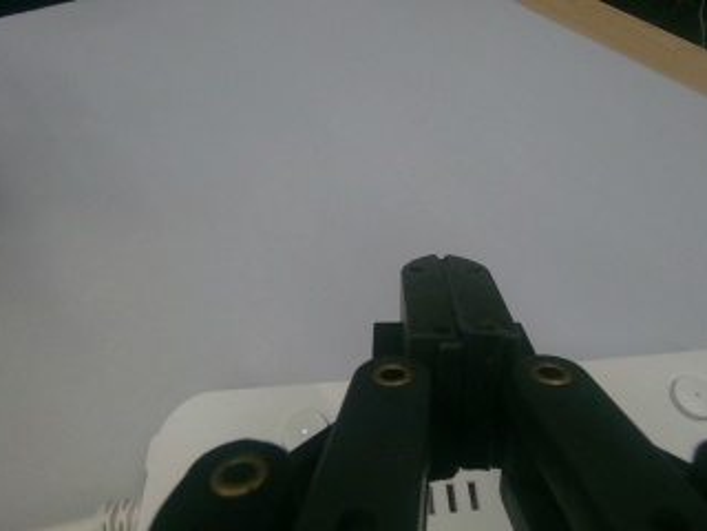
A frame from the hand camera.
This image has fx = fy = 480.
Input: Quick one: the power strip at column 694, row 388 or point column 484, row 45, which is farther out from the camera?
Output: point column 484, row 45
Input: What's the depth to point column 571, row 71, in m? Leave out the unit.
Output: 0.312
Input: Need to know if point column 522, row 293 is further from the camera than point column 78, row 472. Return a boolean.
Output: True
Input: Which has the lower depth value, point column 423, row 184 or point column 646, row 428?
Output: point column 646, row 428
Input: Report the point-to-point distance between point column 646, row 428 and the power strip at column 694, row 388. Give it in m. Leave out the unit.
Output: 0.023
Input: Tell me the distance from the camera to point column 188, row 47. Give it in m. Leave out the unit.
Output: 0.348
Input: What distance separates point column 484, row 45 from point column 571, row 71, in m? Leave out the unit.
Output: 0.063
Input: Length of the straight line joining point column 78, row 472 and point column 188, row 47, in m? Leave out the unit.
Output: 0.286
